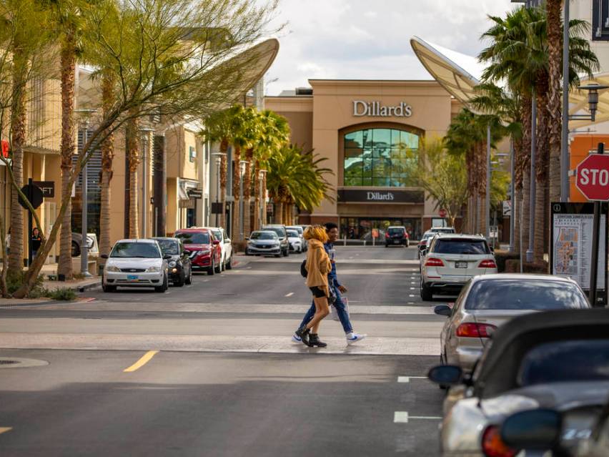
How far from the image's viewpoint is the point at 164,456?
957cm

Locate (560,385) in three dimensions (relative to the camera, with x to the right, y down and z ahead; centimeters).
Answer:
(134, 82, 598)

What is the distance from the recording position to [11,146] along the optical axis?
32189mm

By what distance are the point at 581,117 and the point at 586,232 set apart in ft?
62.7

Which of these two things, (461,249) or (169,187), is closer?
(461,249)

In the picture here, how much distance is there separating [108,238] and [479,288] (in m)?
30.9

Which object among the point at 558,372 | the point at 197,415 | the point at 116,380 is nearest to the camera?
the point at 558,372

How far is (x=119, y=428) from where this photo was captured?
10973mm

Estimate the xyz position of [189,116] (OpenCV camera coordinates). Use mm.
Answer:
(-3194, -3085, 31755)

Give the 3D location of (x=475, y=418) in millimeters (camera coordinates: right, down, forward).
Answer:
(876, 973, 5851)

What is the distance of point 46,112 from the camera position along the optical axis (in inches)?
1884

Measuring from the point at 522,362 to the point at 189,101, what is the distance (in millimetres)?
23255

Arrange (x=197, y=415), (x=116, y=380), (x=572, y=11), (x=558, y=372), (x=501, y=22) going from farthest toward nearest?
1. (x=572, y=11)
2. (x=501, y=22)
3. (x=116, y=380)
4. (x=197, y=415)
5. (x=558, y=372)

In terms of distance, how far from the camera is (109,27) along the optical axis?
28498 millimetres

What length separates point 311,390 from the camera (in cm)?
1377

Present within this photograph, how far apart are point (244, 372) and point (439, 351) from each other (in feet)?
12.9

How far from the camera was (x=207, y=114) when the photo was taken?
96.4 ft

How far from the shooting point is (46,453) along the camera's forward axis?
9.67 meters

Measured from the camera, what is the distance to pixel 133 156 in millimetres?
46860

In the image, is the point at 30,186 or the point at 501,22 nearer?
the point at 30,186

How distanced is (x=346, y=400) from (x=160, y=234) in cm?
4666

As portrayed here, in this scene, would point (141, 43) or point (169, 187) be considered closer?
point (141, 43)

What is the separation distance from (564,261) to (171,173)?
5467 cm
